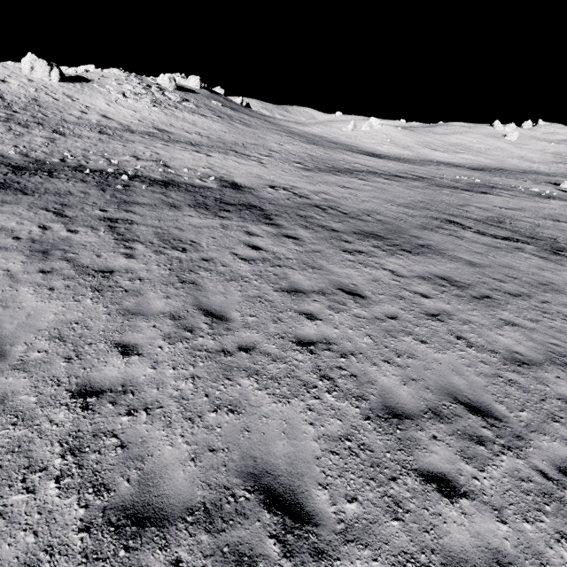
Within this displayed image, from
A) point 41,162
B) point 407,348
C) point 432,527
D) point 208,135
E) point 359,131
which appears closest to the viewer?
point 432,527

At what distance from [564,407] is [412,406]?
11.0ft

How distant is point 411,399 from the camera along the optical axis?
17.8 ft

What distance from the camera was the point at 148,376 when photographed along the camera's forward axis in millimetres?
5113

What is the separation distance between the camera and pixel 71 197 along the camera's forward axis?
12.2 meters

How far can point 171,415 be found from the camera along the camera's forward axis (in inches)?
179

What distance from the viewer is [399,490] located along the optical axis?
4.03 metres

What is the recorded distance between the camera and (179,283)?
306 inches

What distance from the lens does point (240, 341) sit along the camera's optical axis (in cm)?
616

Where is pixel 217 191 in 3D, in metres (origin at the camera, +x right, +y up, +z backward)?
(-3.74, 5.19, -16.05)

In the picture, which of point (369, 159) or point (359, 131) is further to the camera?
point (359, 131)

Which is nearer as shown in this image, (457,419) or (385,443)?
(385,443)

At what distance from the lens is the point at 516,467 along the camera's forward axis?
4.55 m

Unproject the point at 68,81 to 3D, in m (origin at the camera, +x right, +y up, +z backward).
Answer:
(-27.57, 25.86, -36.38)

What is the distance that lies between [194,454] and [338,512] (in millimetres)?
2108

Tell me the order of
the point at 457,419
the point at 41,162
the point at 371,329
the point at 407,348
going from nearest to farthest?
the point at 457,419, the point at 407,348, the point at 371,329, the point at 41,162

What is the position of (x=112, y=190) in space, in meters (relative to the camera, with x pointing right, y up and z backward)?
(-8.33, 4.57, -13.85)

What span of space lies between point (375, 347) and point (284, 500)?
3.77 m

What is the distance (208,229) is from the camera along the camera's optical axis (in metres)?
11.2

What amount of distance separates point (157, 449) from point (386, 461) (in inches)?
135

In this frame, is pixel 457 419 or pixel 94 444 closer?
pixel 94 444

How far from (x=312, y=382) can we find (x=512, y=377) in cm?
460

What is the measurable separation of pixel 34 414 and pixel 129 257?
5218 millimetres
